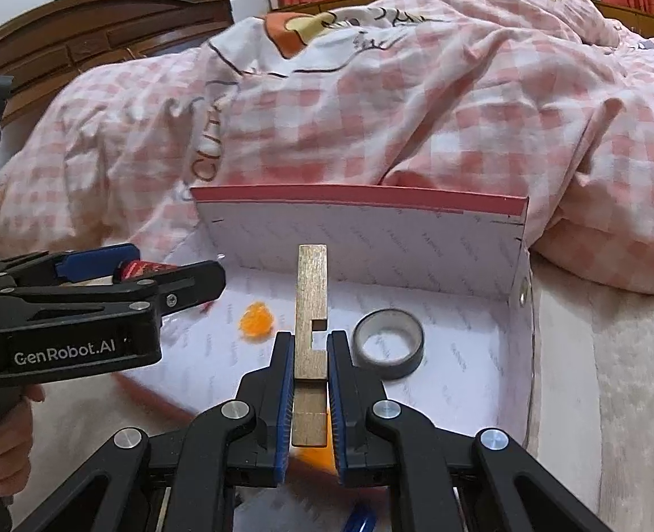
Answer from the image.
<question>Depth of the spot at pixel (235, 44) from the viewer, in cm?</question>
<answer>30.6 centimeters</answer>
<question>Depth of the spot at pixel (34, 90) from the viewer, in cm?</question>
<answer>70.3 centimeters</answer>
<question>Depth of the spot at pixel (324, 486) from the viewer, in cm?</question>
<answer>17.0 centimeters</answer>
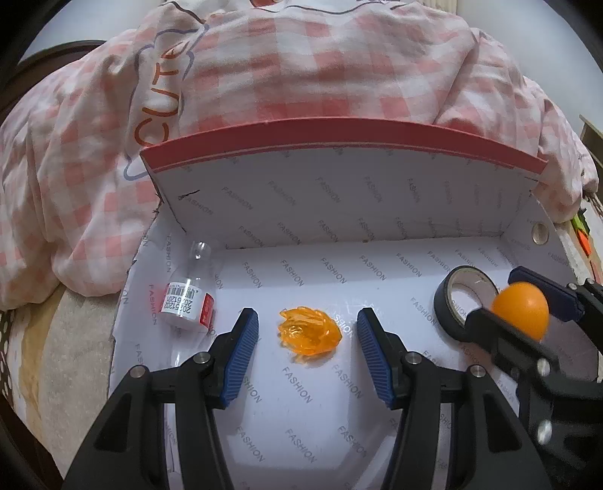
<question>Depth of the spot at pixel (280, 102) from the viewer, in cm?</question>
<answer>10.8 centimeters</answer>
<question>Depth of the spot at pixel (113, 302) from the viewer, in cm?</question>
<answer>13.6 centimeters</answer>
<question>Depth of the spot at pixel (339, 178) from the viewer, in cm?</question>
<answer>12.0 centimeters</answer>
